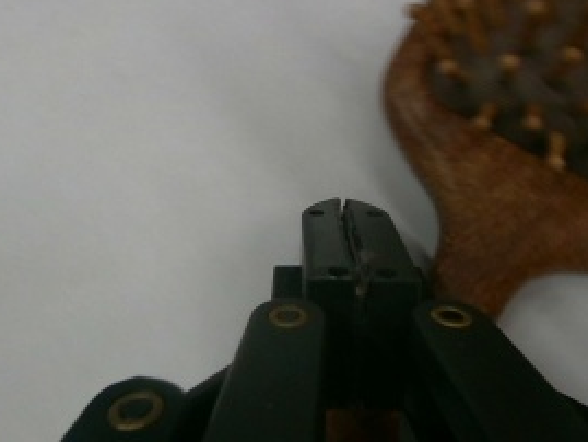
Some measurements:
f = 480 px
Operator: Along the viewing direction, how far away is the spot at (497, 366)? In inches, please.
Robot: 2.4 inches
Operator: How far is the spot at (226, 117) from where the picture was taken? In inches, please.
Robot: 4.9 inches
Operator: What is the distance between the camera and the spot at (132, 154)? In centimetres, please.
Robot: 12.3 centimetres
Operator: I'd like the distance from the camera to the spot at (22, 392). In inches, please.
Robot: 4.2 inches
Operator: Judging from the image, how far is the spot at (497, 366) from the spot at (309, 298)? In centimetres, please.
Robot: 2.9 centimetres
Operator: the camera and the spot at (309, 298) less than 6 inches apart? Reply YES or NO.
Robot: YES
